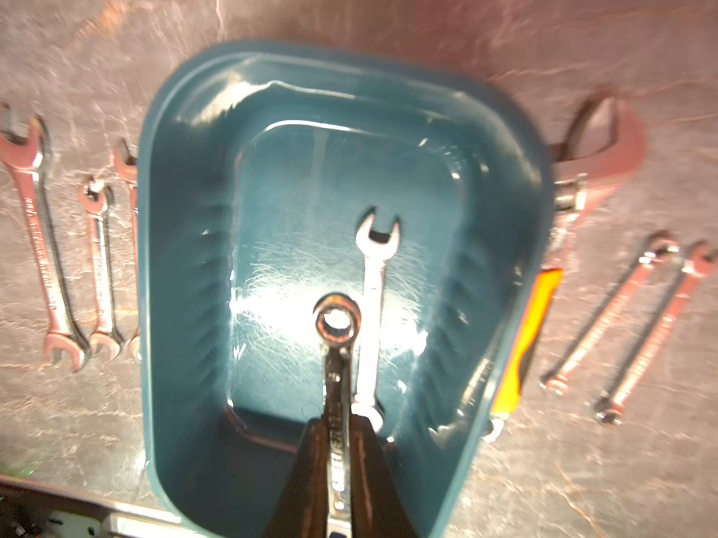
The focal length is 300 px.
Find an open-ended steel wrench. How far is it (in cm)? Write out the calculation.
Location: (104, 339)
Edges: (91, 177), (105, 349)
Apparent size = √((105 − 91)² + (349 − 177)²) = 173 px
True size ≈ 11.9 cm
Distance = focal length × true size ÷ apparent size = 300 × 11.9 ÷ 173 = 20.6 cm
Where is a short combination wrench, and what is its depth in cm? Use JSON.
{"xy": [124, 161], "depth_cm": 18.9}
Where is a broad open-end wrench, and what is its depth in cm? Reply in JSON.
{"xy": [20, 154], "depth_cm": 19.4}
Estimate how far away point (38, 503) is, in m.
0.283
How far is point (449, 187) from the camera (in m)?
0.170
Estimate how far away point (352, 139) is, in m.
0.170
